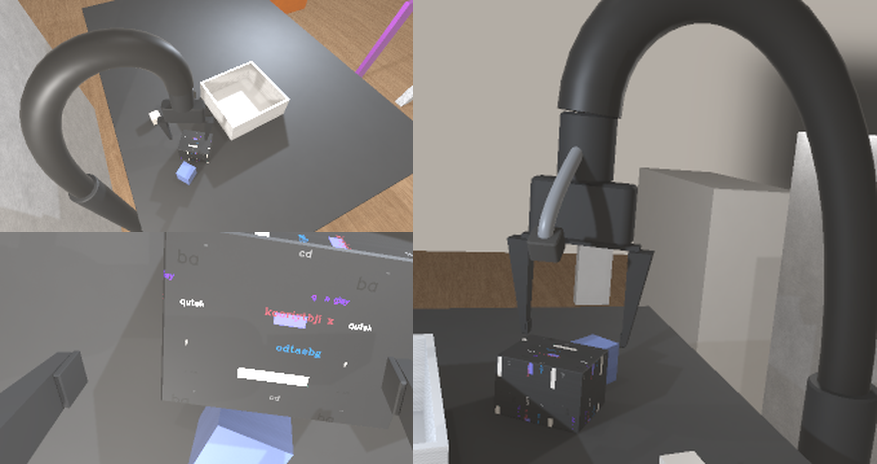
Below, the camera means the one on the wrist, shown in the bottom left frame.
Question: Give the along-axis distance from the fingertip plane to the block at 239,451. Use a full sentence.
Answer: In the pointing direction, the distance still to close between the jaws and the block at 239,451 is 3.7 cm.

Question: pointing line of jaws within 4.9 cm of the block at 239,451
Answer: no

